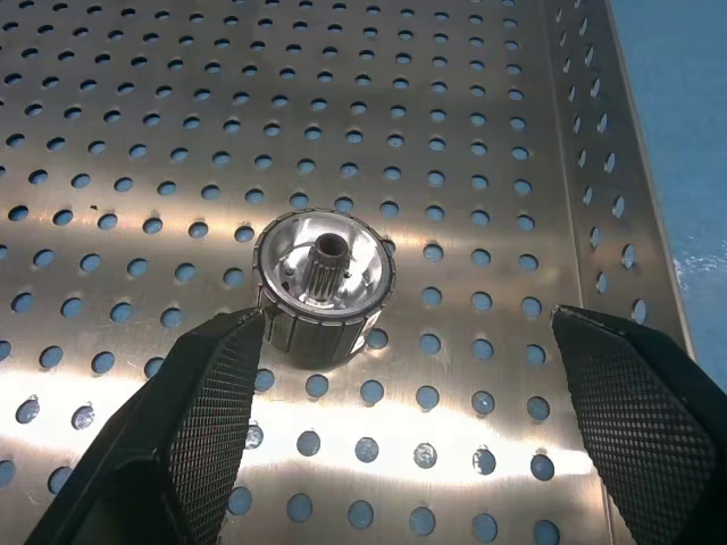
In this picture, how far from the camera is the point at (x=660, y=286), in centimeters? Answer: 13.8 cm.
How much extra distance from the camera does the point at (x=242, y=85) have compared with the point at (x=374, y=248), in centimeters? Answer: 6.1 cm.
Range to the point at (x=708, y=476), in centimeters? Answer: 5.8 cm.
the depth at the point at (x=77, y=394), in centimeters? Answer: 13.3 cm.
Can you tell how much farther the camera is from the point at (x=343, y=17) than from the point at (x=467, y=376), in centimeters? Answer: 7.1 cm.
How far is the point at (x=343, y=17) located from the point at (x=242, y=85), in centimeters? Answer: 6.5 cm.
